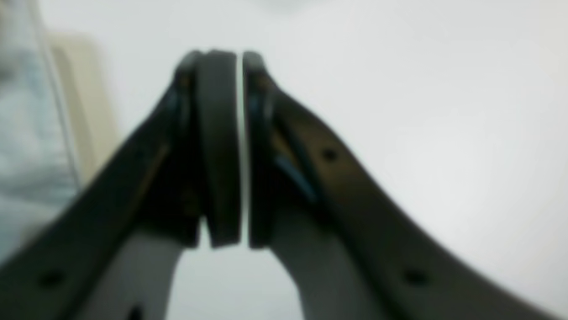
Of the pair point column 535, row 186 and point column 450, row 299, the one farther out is point column 535, row 186.
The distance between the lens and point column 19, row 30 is 164 millimeters.
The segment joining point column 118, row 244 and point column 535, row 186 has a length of 199 millimeters.
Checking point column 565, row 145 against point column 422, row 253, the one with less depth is point column 422, row 253.
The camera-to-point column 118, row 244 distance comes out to 64 millimeters.
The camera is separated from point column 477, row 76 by 225 millimeters.
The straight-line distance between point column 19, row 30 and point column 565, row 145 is 239 millimeters.
